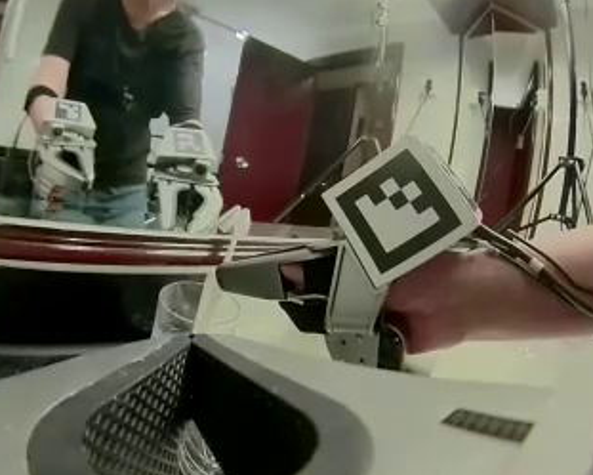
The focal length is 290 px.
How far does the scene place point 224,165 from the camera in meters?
1.790

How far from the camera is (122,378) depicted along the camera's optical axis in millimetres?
64

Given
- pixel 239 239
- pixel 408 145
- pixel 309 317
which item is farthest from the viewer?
pixel 239 239

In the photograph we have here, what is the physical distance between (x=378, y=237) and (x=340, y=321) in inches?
2.25

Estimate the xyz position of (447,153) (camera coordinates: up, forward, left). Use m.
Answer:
(0.407, 1.517, -0.812)

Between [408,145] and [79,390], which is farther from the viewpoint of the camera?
[408,145]

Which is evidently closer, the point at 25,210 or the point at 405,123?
the point at 25,210

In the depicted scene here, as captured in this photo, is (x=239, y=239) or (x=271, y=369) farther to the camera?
(x=239, y=239)

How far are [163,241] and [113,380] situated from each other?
0.226m

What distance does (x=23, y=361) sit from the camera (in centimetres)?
18.3

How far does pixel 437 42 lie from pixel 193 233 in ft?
6.058

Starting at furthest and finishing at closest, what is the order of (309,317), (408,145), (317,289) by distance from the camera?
(309,317), (317,289), (408,145)

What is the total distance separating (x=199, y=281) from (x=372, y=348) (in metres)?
0.193

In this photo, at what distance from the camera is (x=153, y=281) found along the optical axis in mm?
271

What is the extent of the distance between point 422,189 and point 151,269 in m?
0.241

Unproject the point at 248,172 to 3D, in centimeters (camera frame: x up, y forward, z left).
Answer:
(44.4, 193.8, 31.3)

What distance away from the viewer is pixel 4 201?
0.502 feet

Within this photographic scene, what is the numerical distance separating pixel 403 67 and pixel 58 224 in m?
1.962

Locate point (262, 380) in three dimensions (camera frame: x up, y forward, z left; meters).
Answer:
(-0.038, 0.074, 0.007)

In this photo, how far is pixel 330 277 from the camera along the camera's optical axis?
0.680 feet

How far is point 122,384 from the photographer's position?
6.2 cm

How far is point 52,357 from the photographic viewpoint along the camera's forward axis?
0.208 meters

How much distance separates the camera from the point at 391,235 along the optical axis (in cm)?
16.9
